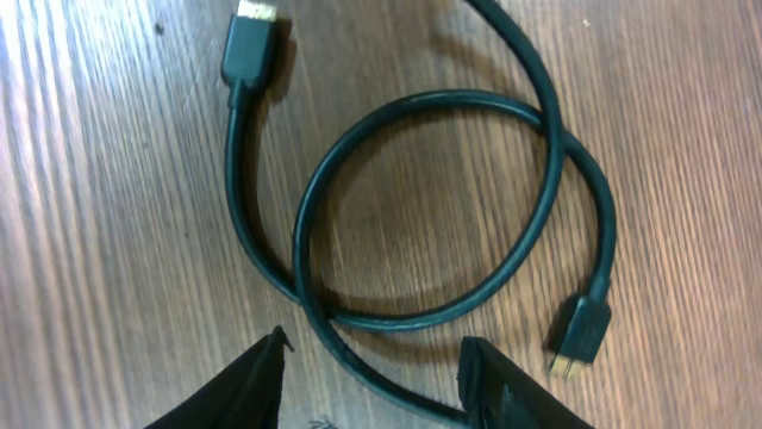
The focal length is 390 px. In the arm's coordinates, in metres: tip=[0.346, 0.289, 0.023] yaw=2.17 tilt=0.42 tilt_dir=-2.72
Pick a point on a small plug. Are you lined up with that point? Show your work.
Small plug: pixel (584, 317)
Going straight down, the gripper lands at: (369, 319)
Offset right in the picture ≈ 0.070 m
Offset up in the picture ≈ 0.000 m
Picture right, in the arm's axes = (cos(yaw), sin(yaw)) = (cos(2.17), sin(2.17)) = (-0.564, 0.826)
Picture up, in the arm's axes = (-sin(yaw), cos(yaw)) = (-0.826, -0.564)
Move = offset right × picture right + offset up × picture up = 0.070 × (-0.564, 0.826) + 0.000 × (-0.826, -0.564) = (-0.039, 0.058) m
Target = tip + move = (0.346, 0.289) + (-0.039, 0.058) = (0.307, 0.347) m
Distance to move = √((-0.039)² + 0.058²) = 0.070 m
Lined up (within 0.02 m)? 0.070 ≥ 0.02, so no
